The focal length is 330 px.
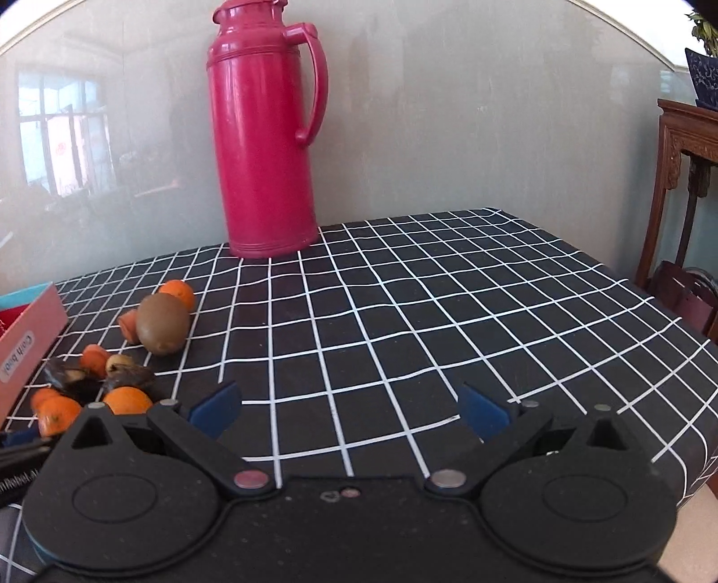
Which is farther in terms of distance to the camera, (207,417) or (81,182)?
(81,182)

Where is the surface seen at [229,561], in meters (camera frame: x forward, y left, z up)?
(0.036, 0.018, -0.037)

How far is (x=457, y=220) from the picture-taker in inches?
20.38

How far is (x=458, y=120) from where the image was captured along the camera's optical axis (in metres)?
0.504

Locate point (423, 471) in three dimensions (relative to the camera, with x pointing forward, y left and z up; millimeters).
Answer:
(158, -37, -88)

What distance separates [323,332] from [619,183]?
34.76 inches

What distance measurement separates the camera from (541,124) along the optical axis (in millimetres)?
528

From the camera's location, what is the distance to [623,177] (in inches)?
24.61

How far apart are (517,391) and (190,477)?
204 millimetres

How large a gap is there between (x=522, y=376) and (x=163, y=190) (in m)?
0.550

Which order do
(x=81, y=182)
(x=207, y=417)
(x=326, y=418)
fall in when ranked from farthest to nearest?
(x=81, y=182), (x=326, y=418), (x=207, y=417)

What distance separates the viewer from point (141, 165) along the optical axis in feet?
1.412

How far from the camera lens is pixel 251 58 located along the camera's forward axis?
306mm

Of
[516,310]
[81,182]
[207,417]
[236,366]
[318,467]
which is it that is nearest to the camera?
[207,417]

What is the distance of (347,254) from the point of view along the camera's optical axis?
41.6 cm

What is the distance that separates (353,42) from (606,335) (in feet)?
1.728

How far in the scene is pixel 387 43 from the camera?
1.374 feet

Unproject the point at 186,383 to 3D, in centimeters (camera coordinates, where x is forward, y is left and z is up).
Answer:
(22.6, 12.5, -5.9)

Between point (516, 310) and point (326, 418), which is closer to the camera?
point (326, 418)

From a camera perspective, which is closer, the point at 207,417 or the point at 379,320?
the point at 207,417

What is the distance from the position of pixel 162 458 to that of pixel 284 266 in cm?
34.9

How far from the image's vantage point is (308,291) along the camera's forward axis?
1.100 ft

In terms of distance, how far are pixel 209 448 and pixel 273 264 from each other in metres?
0.355
